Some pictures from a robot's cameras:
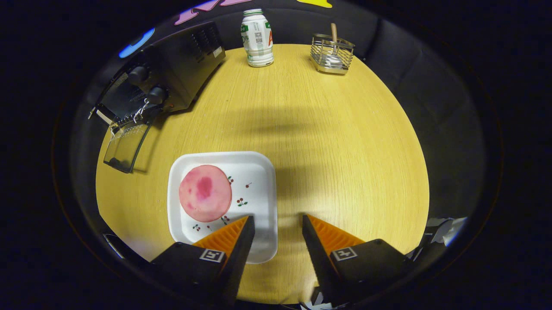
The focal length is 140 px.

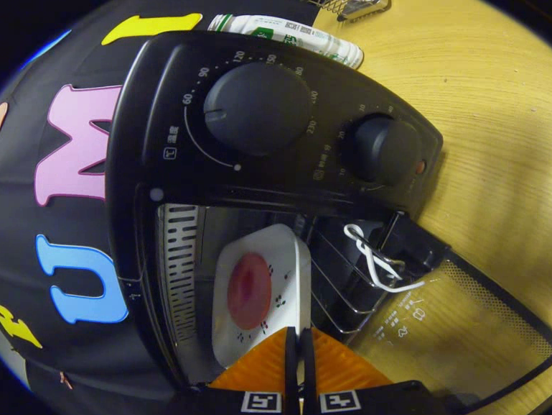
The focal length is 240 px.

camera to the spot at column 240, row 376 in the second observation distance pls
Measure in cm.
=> 7.7
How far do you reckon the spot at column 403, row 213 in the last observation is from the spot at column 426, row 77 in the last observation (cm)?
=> 15.0
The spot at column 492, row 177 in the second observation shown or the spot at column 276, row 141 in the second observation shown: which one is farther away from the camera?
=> spot at column 492, row 177 in the second observation shown
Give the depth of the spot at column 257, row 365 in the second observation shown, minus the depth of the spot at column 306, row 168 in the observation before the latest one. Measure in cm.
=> -9.3
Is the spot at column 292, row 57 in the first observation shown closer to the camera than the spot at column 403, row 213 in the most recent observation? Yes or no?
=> No.
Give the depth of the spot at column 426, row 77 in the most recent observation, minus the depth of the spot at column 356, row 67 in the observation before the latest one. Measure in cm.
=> -13.1
